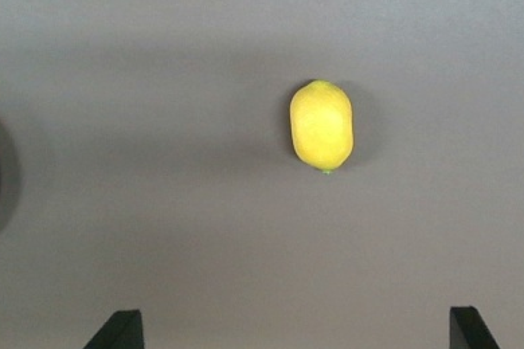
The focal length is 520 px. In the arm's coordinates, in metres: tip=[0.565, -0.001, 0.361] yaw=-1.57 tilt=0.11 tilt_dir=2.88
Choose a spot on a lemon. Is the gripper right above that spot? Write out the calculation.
Lemon: pixel (321, 110)
Where the gripper would land: (326, 118)
Gap right in the picture ≈ -0.004 m
Gap up in the picture ≈ 0.007 m
Picture right, in the arm's axes = (cos(yaw), sin(yaw)) = (cos(-1.57), sin(-1.57)) = (0.001, -1.000)
Picture up, in the arm's axes = (-sin(yaw), cos(yaw)) = (1.000, 0.001)
Move = gap right · picture right + gap up · picture up = -0.004 · (0.001, -1.000) + 0.007 · (1.000, 0.001) = (0.007, 0.004) m
Goal = tip + move = (0.565, -0.001) + (0.007, 0.004) = (0.572, 0.003) m
Distance to move = √(0.007² + 0.004²) = 0.008 m
Lined up (within 0.02 m)? 0.008 < 0.02, so yes
